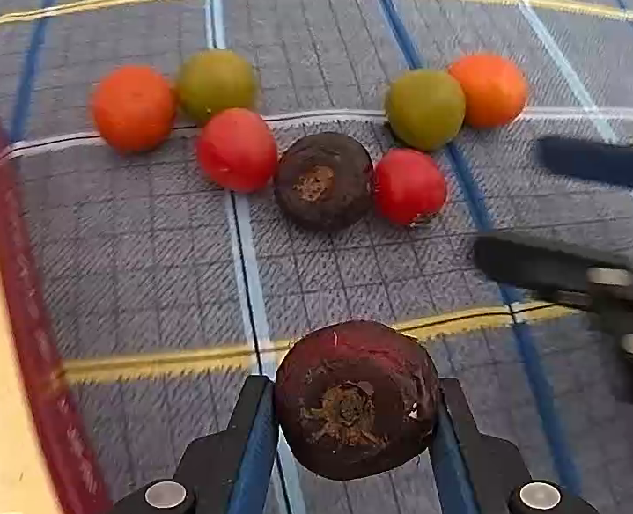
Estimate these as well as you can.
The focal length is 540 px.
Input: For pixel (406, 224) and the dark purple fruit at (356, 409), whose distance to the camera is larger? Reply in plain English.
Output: Pixel (406, 224) sits farther back.
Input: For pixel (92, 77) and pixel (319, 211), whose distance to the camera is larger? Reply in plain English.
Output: Pixel (92, 77) sits farther back.
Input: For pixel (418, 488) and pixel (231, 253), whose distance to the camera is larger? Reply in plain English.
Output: Pixel (231, 253) sits farther back.
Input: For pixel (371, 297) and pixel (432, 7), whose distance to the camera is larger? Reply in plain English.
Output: Pixel (432, 7) sits farther back.
